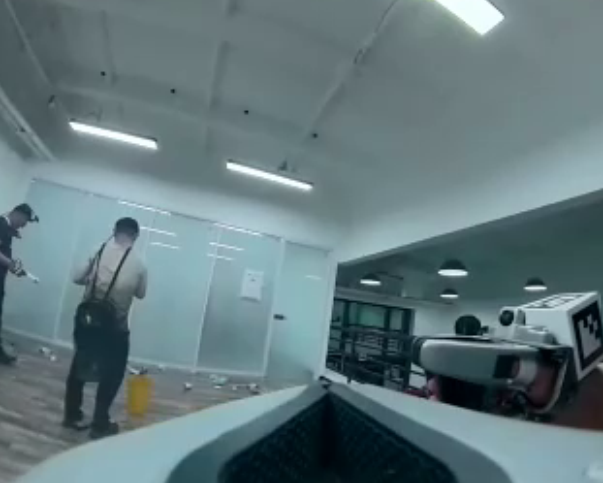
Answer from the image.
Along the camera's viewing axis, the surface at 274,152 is 4.69 metres out.
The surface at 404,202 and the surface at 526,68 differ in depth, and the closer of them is the surface at 526,68.
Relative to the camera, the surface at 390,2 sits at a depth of 2.14 metres.
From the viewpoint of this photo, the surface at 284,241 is 5.05 metres away.
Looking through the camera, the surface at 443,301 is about 5.46 metres away.
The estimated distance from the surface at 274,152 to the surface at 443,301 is 4.33 metres.
